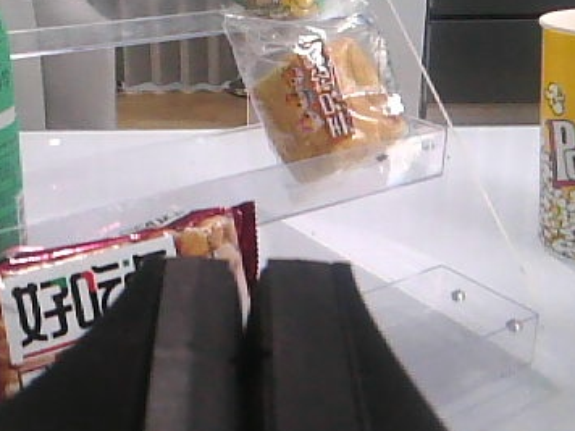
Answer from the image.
the spot at (x=241, y=405)/the spot at (x=100, y=289) farther from lens:
the spot at (x=100, y=289)
the spot at (x=146, y=313) z distance from camera:
0.10 m
the spot at (x=357, y=407) distance from lens:
0.08 m
the spot at (x=297, y=102) depth:
0.46 m
depth to the spot at (x=341, y=238):
0.66 m
the spot at (x=312, y=223) z-depth:
0.69 m
